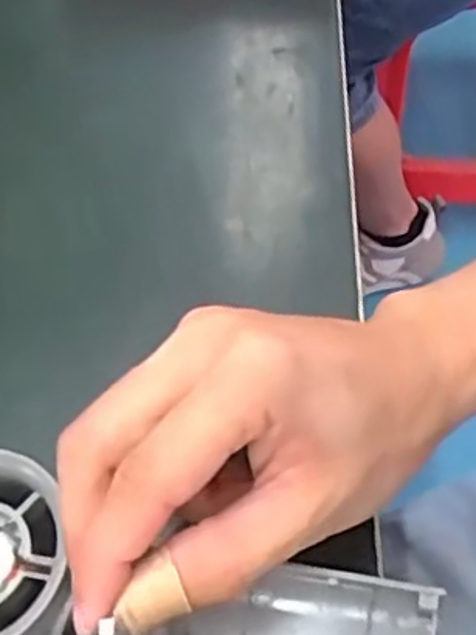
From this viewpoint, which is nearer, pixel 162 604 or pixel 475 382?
pixel 162 604

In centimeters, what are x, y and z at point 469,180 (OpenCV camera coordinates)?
(29.4, -17.4, 109.2)

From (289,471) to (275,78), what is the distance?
217 millimetres

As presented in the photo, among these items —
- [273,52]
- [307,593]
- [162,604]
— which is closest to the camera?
[162,604]

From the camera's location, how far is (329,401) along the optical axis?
236 millimetres

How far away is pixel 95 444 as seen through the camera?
23.4 cm

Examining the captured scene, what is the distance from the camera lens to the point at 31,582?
0.820 ft

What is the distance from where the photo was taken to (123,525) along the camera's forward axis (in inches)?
8.74

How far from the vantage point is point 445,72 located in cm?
130.4

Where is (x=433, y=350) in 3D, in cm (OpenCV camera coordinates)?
(6.1, 1.0, 27.1)

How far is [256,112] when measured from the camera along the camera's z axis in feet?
1.307

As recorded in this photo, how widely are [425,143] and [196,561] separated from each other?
1.175m

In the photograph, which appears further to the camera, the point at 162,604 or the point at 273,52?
the point at 273,52

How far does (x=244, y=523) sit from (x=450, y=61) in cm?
120.4

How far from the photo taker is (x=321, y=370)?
235 mm

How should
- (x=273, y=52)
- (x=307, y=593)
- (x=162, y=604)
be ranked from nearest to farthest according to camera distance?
1. (x=162, y=604)
2. (x=307, y=593)
3. (x=273, y=52)

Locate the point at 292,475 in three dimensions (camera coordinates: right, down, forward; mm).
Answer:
(15, 43, 243)

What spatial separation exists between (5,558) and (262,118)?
22.8cm

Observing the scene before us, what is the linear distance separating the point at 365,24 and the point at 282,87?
1.354 feet

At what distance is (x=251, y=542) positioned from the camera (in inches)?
9.17

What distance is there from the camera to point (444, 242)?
1.116 m

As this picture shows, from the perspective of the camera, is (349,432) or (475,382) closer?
(349,432)

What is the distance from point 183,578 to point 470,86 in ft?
4.034
